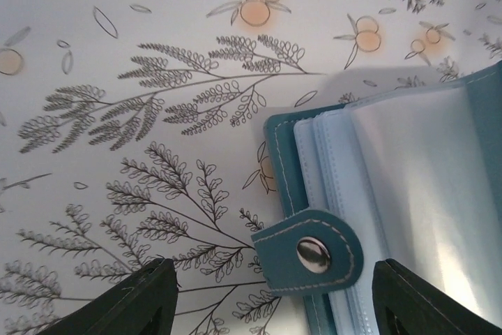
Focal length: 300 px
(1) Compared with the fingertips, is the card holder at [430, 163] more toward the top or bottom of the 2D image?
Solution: The card holder at [430, 163] is nearer the top of the 2D image than the fingertips.
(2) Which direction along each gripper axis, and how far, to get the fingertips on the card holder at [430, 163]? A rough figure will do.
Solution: Move the gripper 5 centimetres right, 3 centimetres up and 3 centimetres forward.
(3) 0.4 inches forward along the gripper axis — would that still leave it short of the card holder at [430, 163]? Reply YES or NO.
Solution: YES
